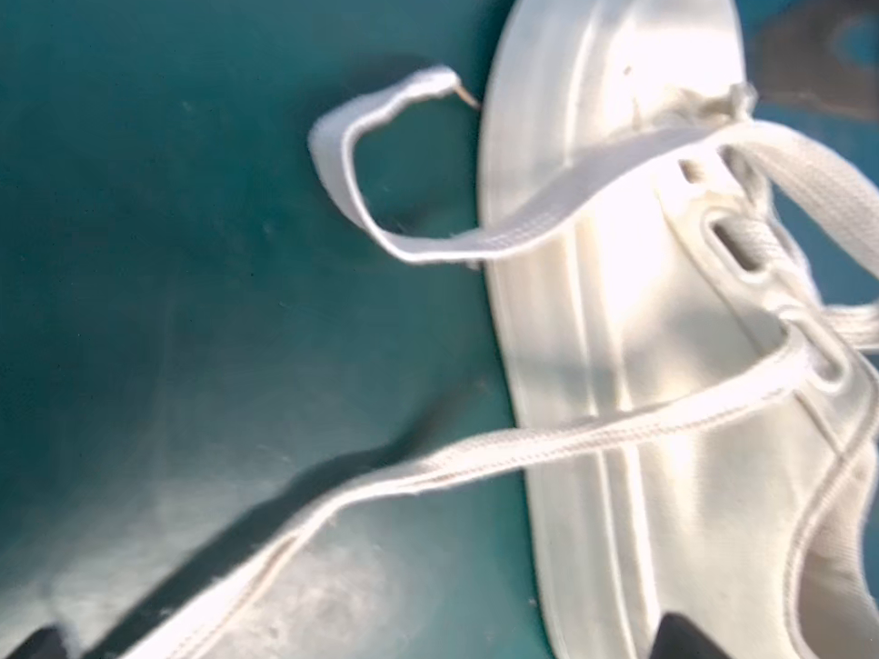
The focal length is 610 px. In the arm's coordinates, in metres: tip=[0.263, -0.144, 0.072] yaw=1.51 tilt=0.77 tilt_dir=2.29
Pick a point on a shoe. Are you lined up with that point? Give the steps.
Shoe: at (700, 400)
Spot straight below the gripper: (201, 519)
Gap right in the image ≈ 0.121 m
Gap up in the image ≈ 0.023 m
Image right, in the arm's axes = (cos(yaw), sin(yaw)) = (cos(1.51), sin(1.51)) = (0.061, 0.998)
Image up, in the arm's axes = (-sin(yaw), cos(yaw)) = (-0.998, 0.061)
Move = gap right · image right + gap up · image up = 0.121 · (0.061, 0.998) + 0.023 · (-0.998, 0.061) = (-0.016, 0.122) m
Goal = tip + move = (0.263, -0.144) + (-0.016, 0.122) = (0.247, -0.022) m
Length of the move = √((-0.016)² + 0.122²) = 0.123 m
Lined up (within 0.02 m)? 0.123 ≥ 0.02, so no
